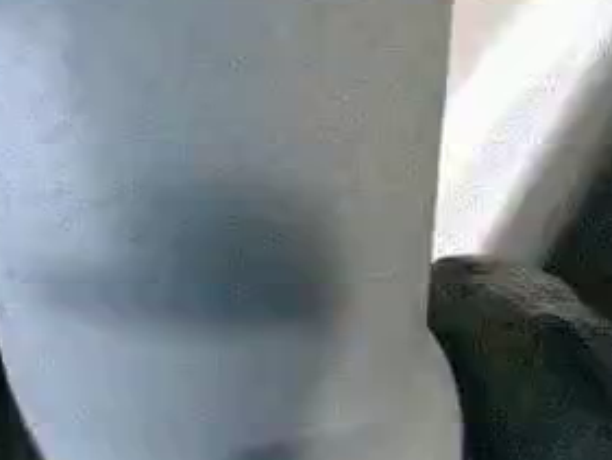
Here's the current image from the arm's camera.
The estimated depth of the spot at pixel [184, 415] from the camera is 2.6 in.
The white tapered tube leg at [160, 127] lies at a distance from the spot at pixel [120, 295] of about 0.5 in.
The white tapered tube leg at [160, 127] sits 2.0 in from the camera.
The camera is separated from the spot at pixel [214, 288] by 2.3 in.
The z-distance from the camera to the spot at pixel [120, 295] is 2.3 in.
